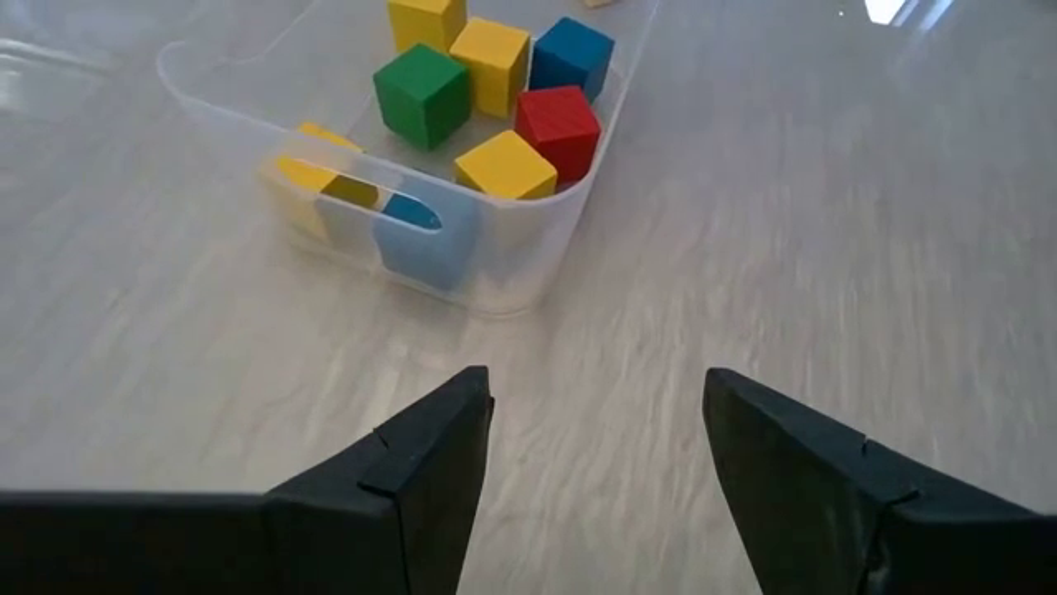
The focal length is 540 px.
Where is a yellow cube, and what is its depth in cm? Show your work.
Position in the image: (489, 48)
Edges: (456, 59), (525, 77)
Apparent size = sqrt((525 - 456)^2 + (77 - 59)^2) = 71 px
Physical size: about 3.3 cm
Depth = focal length * physical size / apparent size = 540 * 3.3 / 71 = 25.1 cm
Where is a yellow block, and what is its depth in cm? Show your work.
Position in the image: (504, 171)
Edges: (456, 165), (552, 165)
Apparent size = 552 - 456 = 96 px
Physical size: about 3.7 cm
Depth = focal length * physical size / apparent size = 540 * 3.7 / 96 = 20.8 cm
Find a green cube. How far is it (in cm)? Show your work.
Position in the image: (423, 81)
Edges: (387, 123), (465, 67)
Apparent size = sqrt((465 - 387)^2 + (123 - 67)^2) = 96 px
Physical size: about 4.4 cm
Depth = focal length * physical size / apparent size = 540 * 4.4 / 96 = 24.8 cm
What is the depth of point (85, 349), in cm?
19.5
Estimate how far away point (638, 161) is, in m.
0.27
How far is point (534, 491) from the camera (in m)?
0.18
